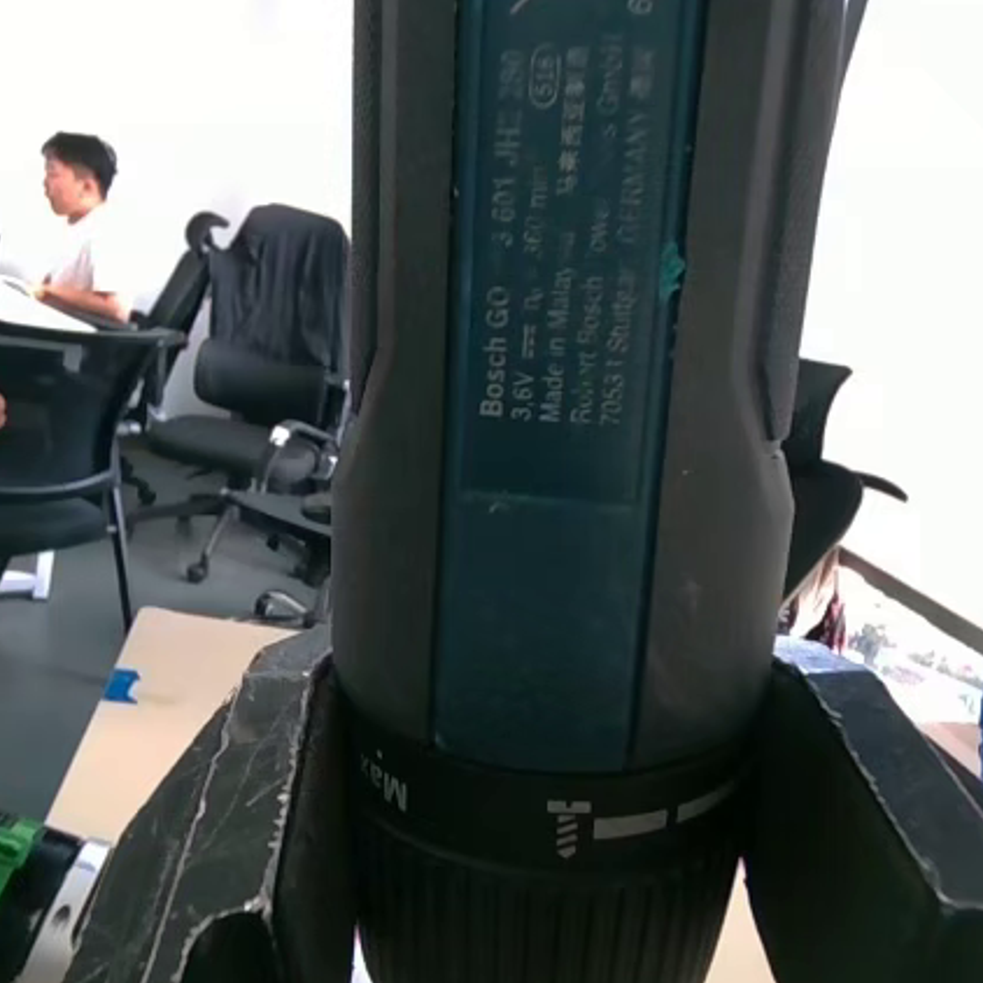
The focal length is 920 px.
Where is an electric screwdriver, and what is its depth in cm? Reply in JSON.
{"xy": [562, 504], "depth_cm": 6.4}
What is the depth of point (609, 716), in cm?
6.8
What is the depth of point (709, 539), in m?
0.066
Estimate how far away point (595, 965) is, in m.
0.078
